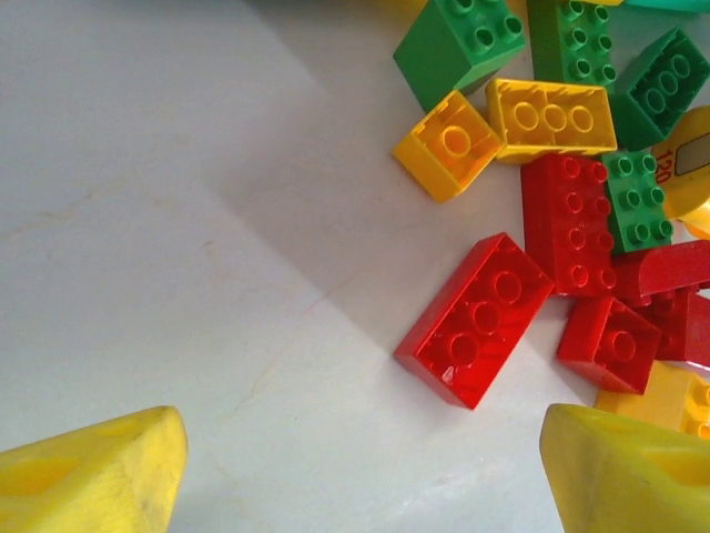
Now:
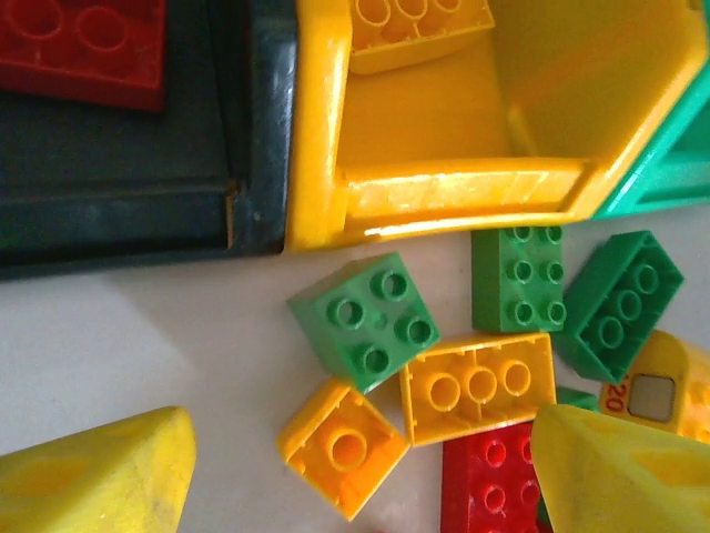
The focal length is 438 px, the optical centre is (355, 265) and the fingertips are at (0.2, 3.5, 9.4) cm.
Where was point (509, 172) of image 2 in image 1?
out of view
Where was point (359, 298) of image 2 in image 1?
out of view
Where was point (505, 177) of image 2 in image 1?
out of view
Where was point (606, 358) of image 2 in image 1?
[653, 117]
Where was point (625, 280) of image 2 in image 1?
[663, 63]
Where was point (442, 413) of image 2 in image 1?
[525, 131]
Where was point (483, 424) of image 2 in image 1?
[559, 146]
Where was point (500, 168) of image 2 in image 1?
out of view
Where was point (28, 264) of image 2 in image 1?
out of view
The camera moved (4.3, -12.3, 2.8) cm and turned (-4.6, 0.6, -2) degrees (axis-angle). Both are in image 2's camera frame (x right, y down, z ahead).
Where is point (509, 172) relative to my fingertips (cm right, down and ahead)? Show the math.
In image 1: out of view, so can't triangulate
Estimated depth ≈ 14.2 cm
Right of the camera = (x − centre x) × depth / focal length = (509 − 355) × 14.2 / 438 = 5.0 cm
Down from the camera = (y − centre y) × depth / focal length = (172 − 265) × 14.2 / 438 = -3.0 cm
From the fingertips = (right, down, depth) − fingertips = (5.0, -3.0, 14.2) − (0.2, 3.5, 9.4) = (4.8, -6.5, 4.8) cm
Would closing now pinch that exact spot? no
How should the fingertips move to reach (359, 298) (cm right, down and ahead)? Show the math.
In image 1: out of view, so can't triangulate
Estimated depth ≈ 12.7 cm
Right of the camera = (x − centre x) × depth / focal length = (359 − 355) × 12.7 / 438 = 0.1 cm
Down from the camera = (y − centre y) × depth / focal length = (298 − 265) × 12.7 / 438 = 1.0 cm
From the fingertips = (right, down, depth) − fingertips = (0.1, 1.0, 12.7) − (0.2, 3.5, 9.4) = (-0.1, -2.5, 3.3) cm
Would closing now pinch that exact spot? no
